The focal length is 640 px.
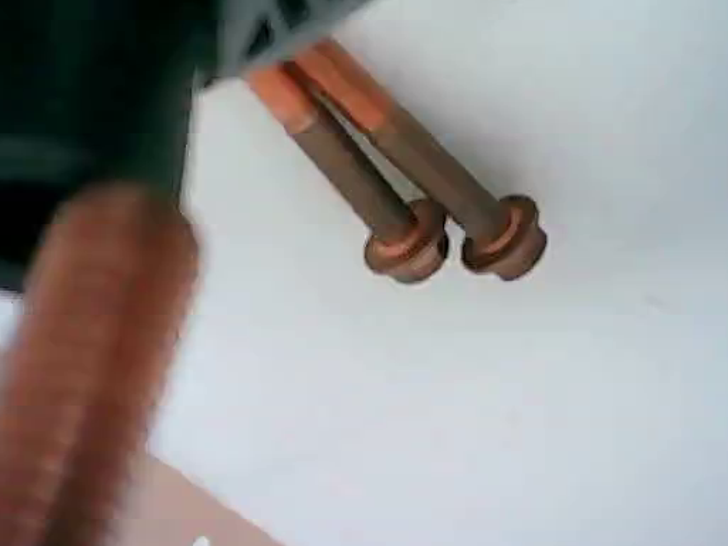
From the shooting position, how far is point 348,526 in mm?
245

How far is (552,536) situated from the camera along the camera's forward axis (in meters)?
0.248

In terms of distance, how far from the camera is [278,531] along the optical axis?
0.250m

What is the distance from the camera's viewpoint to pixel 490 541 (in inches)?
9.78

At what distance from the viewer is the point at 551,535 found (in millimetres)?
248

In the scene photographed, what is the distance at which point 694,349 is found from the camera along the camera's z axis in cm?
20.1

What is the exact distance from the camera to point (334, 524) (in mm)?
245

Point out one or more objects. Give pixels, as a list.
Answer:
- dark tubular sleeve (29, 170)
